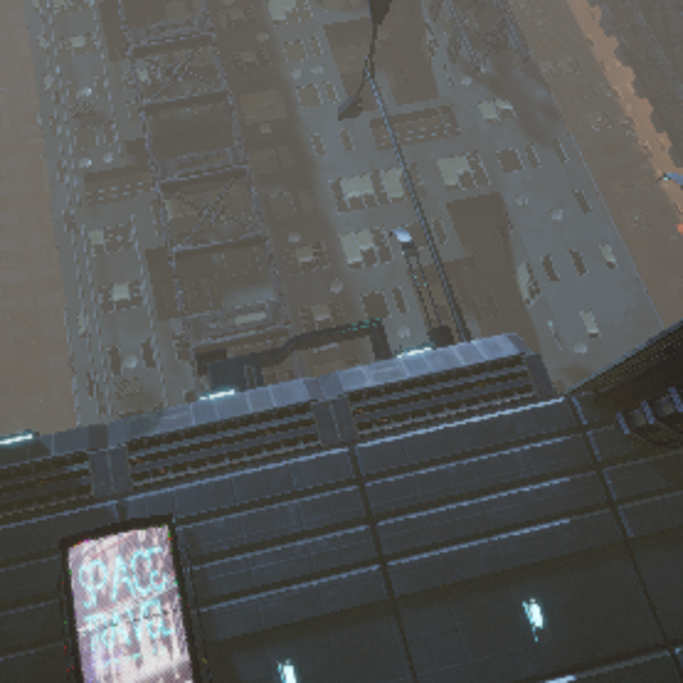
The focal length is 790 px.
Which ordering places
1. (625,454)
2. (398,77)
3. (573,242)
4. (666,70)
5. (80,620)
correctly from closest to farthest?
(80,620) → (625,454) → (573,242) → (398,77) → (666,70)

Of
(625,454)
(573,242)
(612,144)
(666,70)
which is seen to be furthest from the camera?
(612,144)

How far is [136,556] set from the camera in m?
19.8

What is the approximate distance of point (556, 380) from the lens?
124 feet

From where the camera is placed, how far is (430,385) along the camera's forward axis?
22.4 metres

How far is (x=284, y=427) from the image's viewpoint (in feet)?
71.4

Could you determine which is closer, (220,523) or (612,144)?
(220,523)

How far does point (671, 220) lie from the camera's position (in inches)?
2764

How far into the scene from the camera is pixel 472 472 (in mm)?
21540

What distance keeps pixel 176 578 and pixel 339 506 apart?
4.32m

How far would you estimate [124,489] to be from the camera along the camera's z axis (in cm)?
2047

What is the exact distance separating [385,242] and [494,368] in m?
17.0

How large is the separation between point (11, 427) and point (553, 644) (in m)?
54.4

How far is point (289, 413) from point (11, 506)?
759cm

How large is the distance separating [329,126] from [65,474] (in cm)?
2535

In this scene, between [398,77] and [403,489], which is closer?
[403,489]

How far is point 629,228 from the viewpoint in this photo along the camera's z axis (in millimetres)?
69665

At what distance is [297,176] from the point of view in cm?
3918

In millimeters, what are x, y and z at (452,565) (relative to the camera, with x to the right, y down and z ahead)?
(2501, 5224, 20824)

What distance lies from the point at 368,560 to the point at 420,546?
52.2 inches

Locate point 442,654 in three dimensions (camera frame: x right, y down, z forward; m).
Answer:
(2.17, 7.10, 20.45)

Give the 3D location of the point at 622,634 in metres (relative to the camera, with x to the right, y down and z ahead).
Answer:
(6.39, 6.66, 21.19)

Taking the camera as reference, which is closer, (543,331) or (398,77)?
(543,331)
